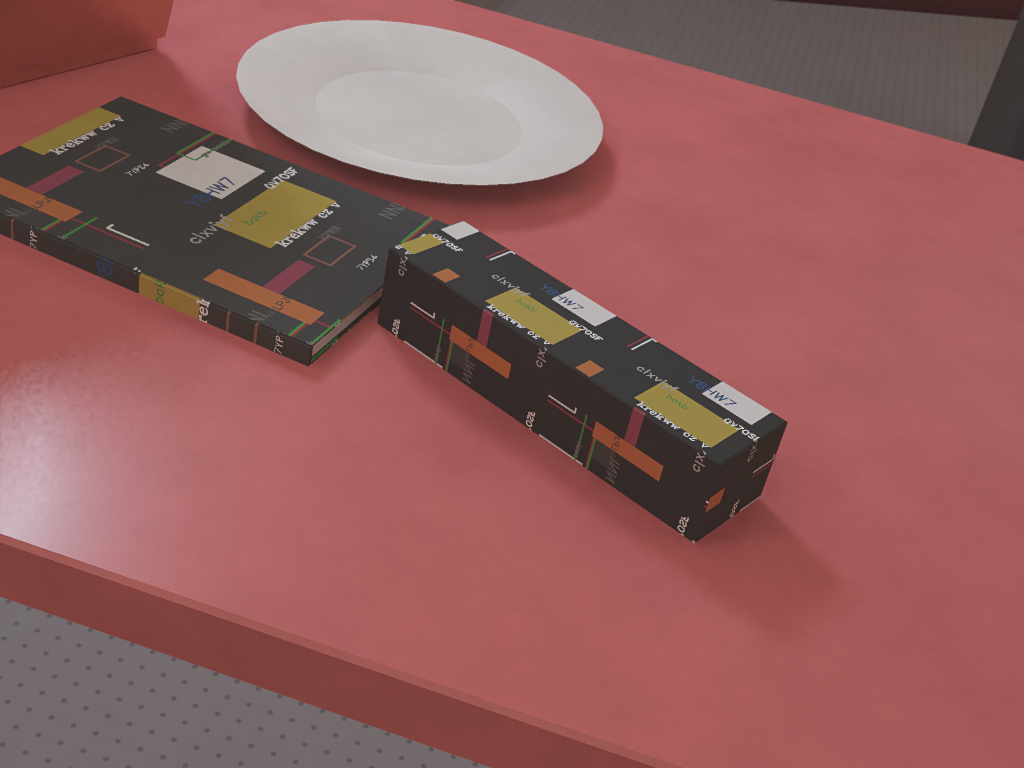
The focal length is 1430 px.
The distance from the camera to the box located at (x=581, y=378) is 56.3 centimetres.
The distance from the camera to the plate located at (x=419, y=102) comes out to 82.5 centimetres.
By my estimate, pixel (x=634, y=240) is 74.5 centimetres from the camera.
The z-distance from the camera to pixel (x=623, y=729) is 46.9 centimetres.
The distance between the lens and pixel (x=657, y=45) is 330.7 centimetres.
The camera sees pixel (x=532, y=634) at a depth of 49.6 centimetres.
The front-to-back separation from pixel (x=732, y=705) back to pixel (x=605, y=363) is 8.4 centimetres.
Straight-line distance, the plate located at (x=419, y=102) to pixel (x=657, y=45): 258.9 centimetres.
